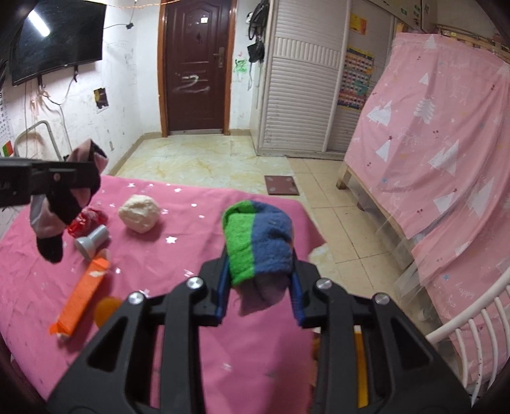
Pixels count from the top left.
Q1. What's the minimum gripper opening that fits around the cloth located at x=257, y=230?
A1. About 1.2 inches

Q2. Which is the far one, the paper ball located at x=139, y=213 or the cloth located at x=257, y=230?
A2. The paper ball

